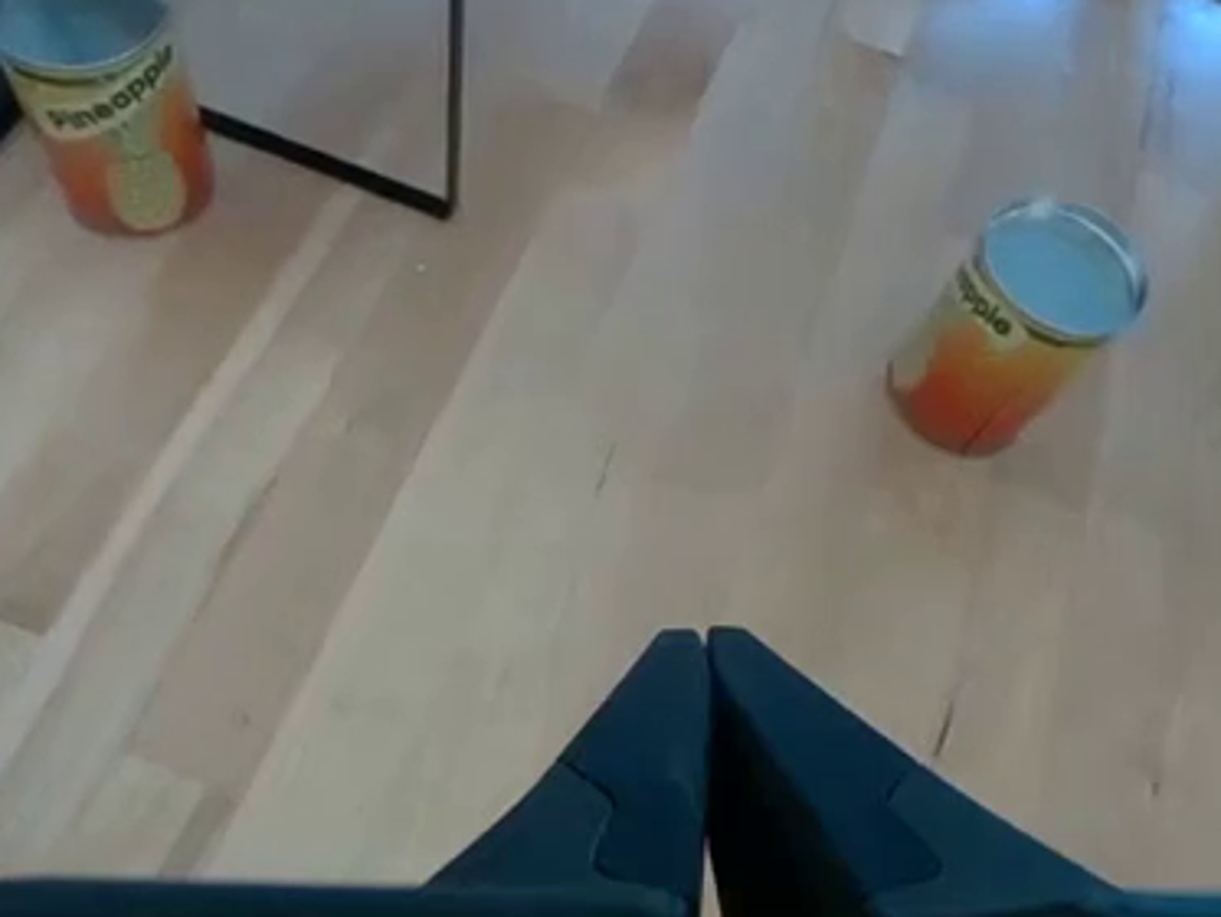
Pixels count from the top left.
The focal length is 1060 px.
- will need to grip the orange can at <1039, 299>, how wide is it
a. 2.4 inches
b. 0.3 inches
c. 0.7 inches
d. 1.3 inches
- a. 2.4 inches
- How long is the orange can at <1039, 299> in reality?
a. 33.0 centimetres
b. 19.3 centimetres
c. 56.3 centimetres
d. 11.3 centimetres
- d. 11.3 centimetres
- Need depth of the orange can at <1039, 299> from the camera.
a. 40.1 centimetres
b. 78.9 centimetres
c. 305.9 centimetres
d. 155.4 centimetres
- a. 40.1 centimetres
